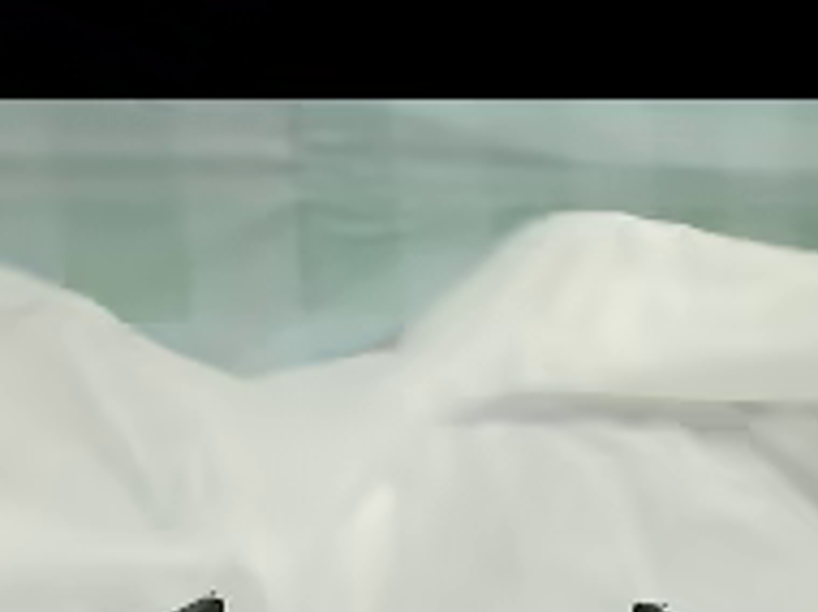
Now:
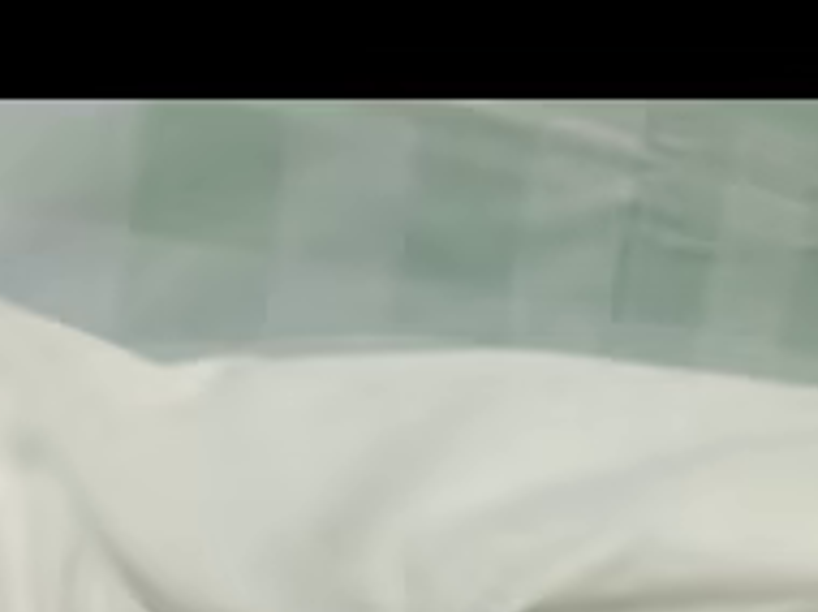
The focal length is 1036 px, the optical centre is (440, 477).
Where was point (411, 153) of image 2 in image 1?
[65, 222]
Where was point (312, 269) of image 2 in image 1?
out of view
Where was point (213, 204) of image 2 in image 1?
out of view
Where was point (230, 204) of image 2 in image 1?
out of view
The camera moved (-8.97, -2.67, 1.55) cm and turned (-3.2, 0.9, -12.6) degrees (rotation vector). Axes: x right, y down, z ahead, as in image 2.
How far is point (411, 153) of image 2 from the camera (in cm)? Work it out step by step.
Same point in image 1: (65, 222)
Lens distortion: small
Corrected for the turn = (65, 222) rotated by (3.2, -0.9, 12.6) degrees = (113, 79)
Shift in x = 113 - 411 = -298 px
Pixels from centre = 113 - 440 = -327 px
Depth = (focal length * move right - pixels from centre * move ahead) / shift = (1036 * (-8.97) - (-327) * 1.55) / (-298) = (-9292.92 - (-506.85)) / (-298) = -8786.07 / (-298) = 29.5 cm
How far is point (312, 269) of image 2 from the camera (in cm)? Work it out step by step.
Same point in image 1: out of view, so can't triangulate
Depth ~ 28.7 cm
